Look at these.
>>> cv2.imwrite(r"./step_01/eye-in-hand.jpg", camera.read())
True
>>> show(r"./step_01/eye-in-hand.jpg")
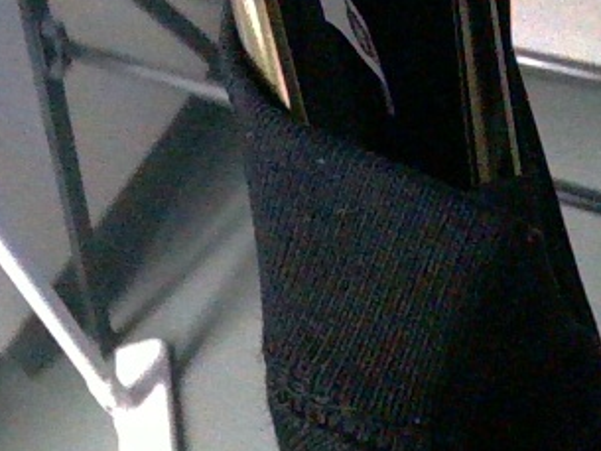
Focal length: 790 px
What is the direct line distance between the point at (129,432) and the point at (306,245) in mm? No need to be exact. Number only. 1143
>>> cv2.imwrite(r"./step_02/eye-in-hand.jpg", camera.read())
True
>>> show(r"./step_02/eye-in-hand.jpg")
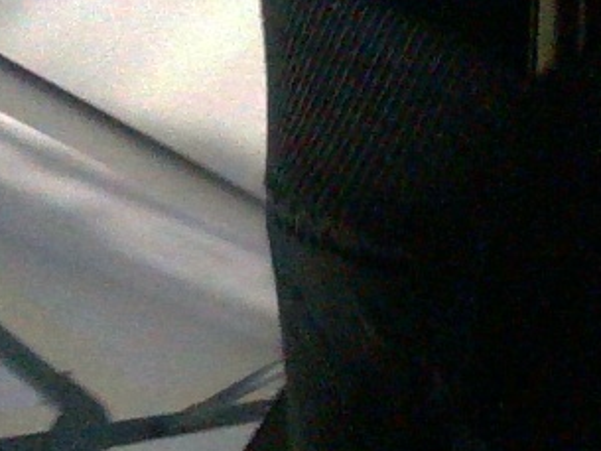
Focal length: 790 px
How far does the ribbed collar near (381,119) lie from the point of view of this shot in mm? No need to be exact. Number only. 67
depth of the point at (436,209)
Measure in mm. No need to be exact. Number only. 69
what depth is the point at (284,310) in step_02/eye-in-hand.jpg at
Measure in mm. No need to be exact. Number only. 73
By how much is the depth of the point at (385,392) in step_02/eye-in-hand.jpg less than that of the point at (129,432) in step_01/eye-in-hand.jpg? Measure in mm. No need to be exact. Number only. 1072
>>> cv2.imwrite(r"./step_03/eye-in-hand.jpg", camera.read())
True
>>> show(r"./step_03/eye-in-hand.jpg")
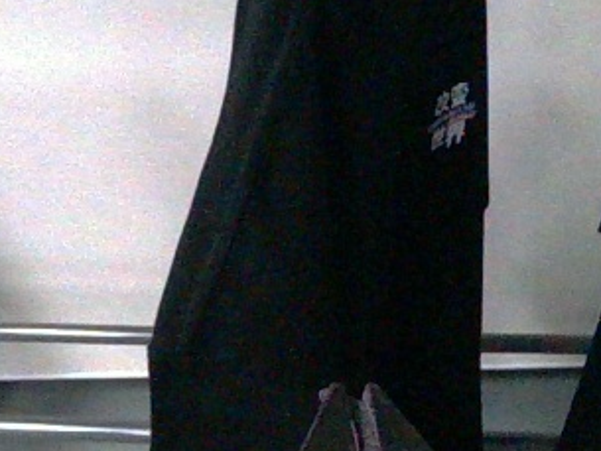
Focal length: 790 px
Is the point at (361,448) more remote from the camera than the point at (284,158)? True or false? False
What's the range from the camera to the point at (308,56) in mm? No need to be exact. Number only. 229
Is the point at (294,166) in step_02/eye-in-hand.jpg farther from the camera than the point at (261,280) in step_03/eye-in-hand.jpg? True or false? False
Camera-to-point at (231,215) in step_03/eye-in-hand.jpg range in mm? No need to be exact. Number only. 230
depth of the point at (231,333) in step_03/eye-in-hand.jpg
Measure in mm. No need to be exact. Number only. 235
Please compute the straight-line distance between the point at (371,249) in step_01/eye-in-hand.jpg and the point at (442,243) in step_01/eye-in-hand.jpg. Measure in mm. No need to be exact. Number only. 6
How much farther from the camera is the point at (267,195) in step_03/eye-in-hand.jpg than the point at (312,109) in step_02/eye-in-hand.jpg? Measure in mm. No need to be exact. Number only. 165
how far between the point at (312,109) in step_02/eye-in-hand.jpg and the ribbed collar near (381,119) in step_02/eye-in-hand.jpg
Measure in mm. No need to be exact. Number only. 6
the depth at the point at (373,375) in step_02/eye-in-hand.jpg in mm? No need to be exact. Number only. 73
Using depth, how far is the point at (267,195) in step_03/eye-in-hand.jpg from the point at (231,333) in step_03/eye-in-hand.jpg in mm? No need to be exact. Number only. 43
